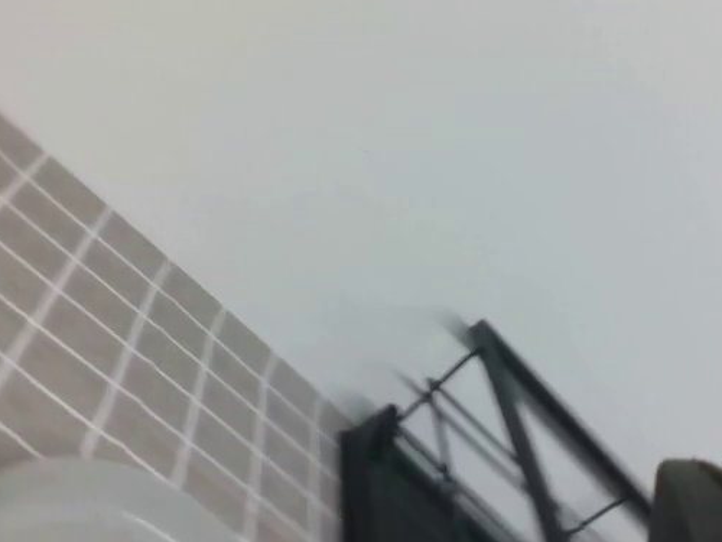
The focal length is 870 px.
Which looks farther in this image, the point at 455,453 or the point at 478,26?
the point at 455,453

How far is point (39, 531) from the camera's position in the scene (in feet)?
1.05

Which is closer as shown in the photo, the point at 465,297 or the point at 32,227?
the point at 32,227

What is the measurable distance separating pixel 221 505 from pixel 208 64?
260 millimetres

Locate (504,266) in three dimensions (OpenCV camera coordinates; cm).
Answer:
(9.7, -0.3, 58.7)

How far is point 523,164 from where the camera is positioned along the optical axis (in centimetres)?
54.9

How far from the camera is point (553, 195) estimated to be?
0.56 meters

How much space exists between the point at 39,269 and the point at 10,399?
0.10 m

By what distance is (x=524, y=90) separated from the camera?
0.53 m

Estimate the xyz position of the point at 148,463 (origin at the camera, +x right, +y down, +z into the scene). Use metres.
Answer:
(-0.098, 0.088, 0.401)

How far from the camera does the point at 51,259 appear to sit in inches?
17.77

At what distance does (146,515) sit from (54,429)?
0.05 meters

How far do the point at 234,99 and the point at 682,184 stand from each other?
0.29 meters

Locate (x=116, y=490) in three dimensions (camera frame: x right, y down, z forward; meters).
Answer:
(-0.103, 0.093, 0.370)

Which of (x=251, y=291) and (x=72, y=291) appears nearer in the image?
(x=72, y=291)

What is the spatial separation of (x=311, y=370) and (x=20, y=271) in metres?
0.25

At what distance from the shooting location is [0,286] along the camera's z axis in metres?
0.40

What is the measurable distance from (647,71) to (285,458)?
12.46 inches

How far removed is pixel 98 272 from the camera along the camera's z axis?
1.587ft

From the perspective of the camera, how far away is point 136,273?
1.710 feet

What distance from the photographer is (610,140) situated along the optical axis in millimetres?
542
